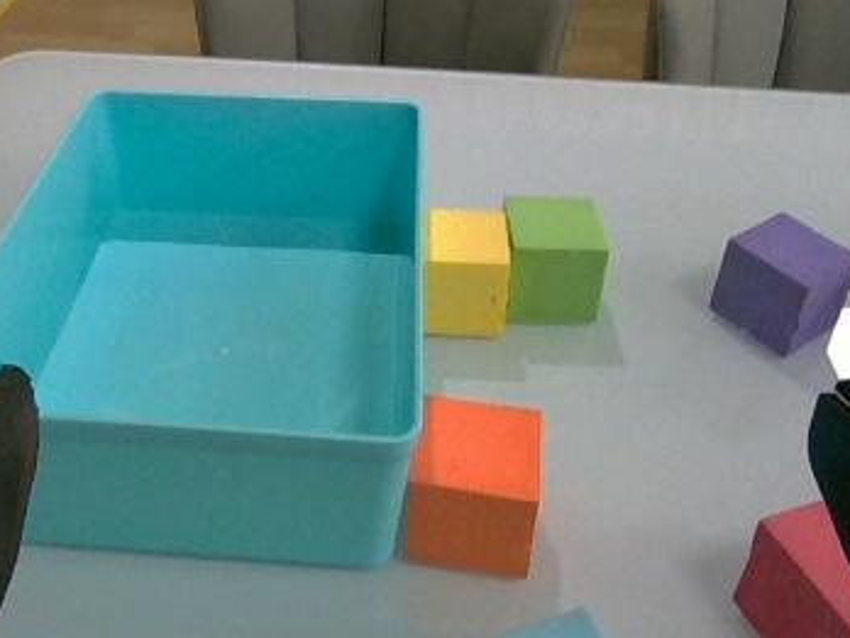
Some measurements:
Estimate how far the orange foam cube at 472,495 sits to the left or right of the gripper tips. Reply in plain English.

Maybe 0.058 m right.

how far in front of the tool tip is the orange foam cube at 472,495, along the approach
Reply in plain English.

I'd say 0.244 m.

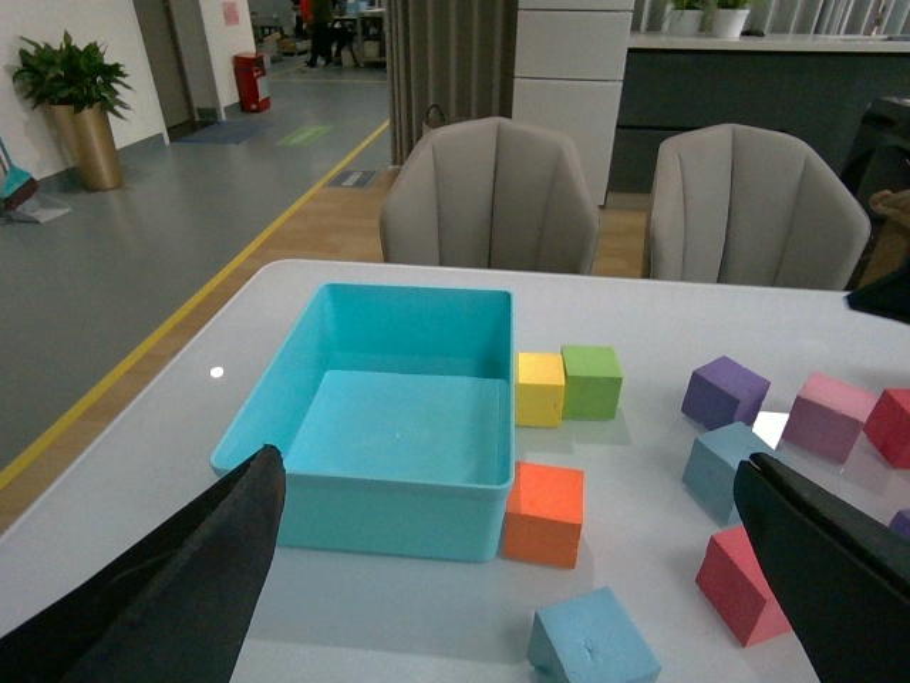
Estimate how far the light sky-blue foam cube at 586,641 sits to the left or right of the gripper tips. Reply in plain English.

Maybe 0.076 m right.

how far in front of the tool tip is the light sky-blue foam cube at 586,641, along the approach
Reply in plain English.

I'd say 0.142 m.

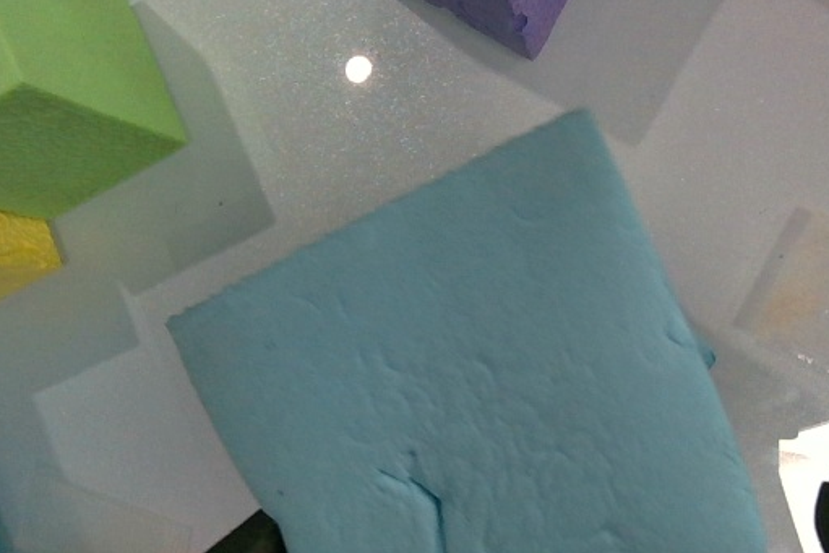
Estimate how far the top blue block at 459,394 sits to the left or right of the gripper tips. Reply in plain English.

Maybe 0.015 m left.

